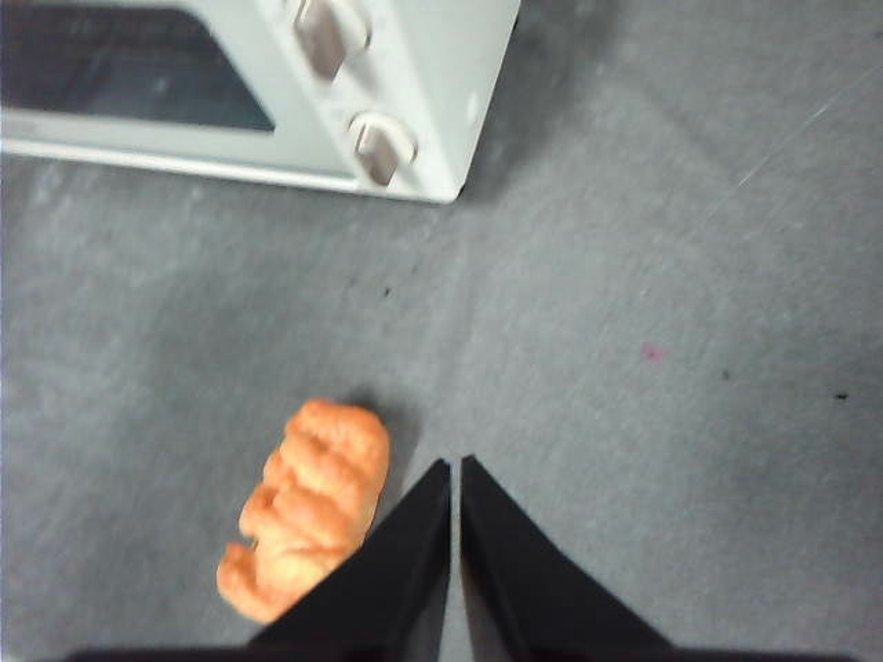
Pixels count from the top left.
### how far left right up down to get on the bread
68 mm to the left, 115 mm down

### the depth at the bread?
Approx. 292 mm

